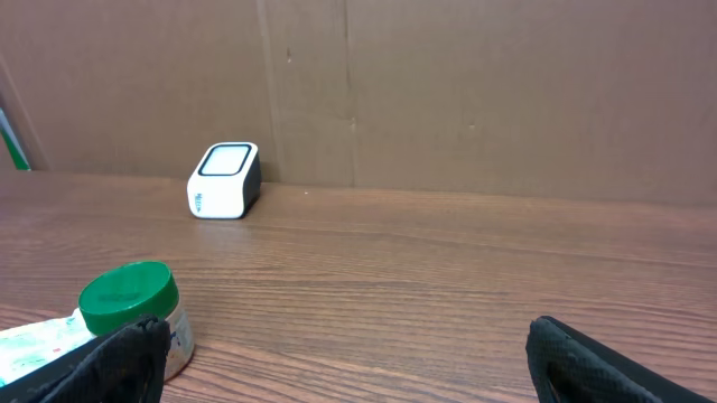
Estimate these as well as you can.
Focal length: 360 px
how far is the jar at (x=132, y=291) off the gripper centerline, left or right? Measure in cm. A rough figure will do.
17 to the left
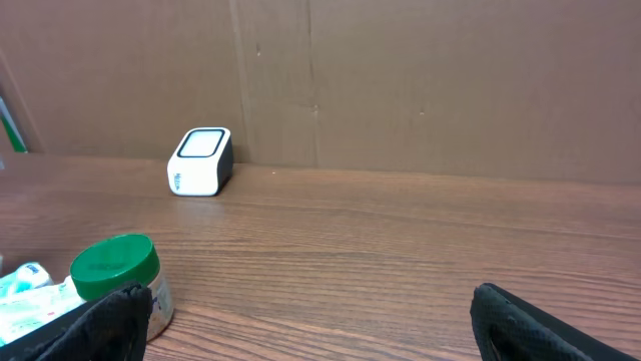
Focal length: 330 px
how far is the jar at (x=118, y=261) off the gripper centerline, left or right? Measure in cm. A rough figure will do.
17 to the left
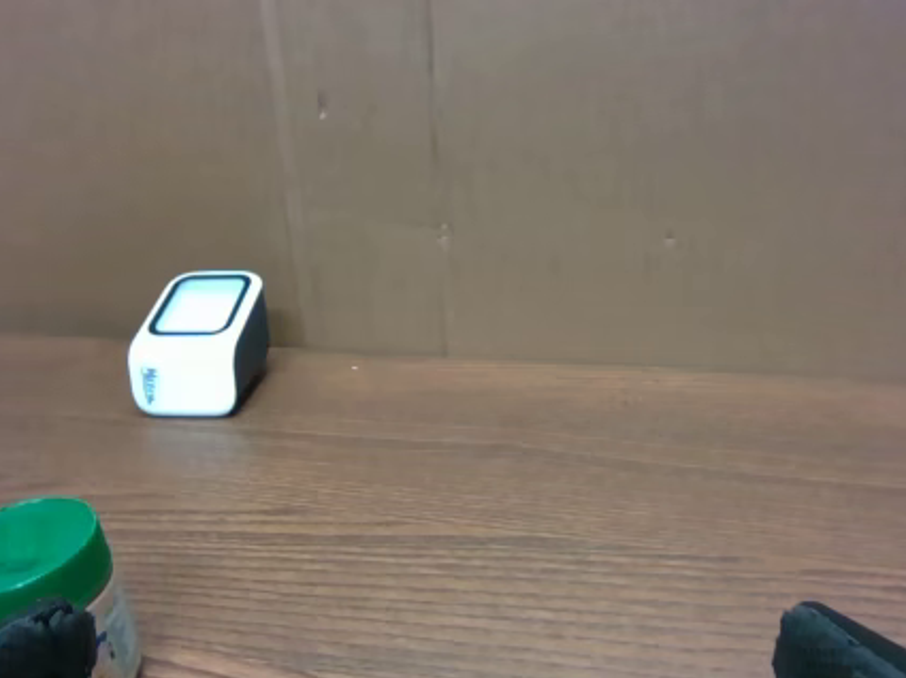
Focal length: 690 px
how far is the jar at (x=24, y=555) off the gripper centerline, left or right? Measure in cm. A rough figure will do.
17 to the left
